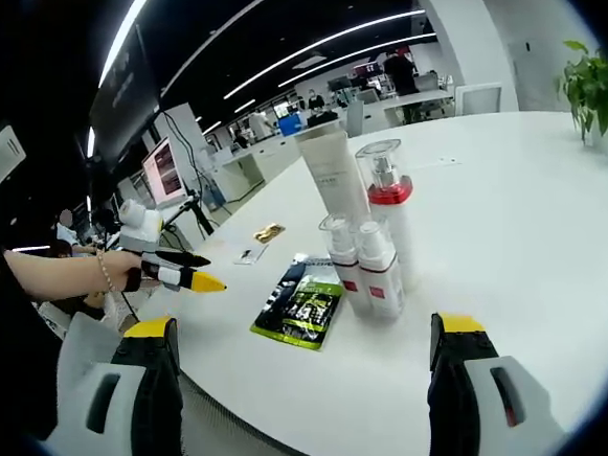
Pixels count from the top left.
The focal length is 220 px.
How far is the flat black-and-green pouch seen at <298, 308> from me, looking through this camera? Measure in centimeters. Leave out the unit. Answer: 28.5
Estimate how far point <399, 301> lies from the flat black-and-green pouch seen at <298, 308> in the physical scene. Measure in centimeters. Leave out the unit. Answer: 13.7
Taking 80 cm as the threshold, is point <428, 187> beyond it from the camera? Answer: no
